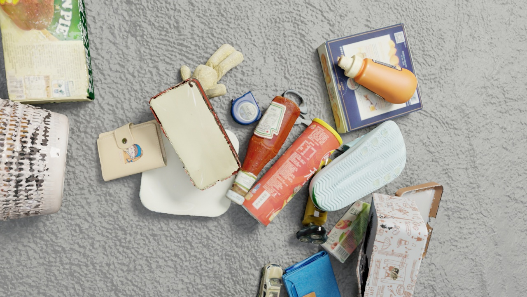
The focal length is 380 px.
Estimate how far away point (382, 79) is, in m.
0.67
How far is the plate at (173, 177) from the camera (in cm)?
67.7
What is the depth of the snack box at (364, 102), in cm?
75.7
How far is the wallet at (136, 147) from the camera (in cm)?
63.5
